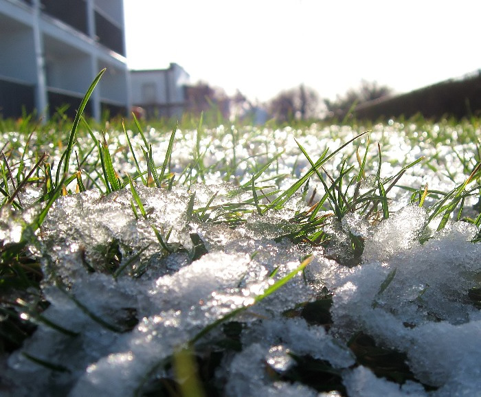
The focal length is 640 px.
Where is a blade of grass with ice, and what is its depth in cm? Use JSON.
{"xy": [75, 128], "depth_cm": 33.7}
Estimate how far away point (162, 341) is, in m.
0.324
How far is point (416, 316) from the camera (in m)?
0.331
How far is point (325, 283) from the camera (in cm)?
33.3
